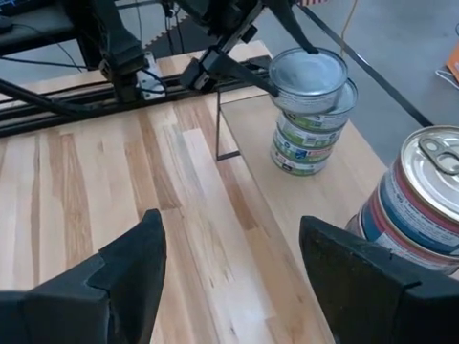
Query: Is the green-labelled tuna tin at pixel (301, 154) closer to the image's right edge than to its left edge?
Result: yes
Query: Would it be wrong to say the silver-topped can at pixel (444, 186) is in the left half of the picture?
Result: yes
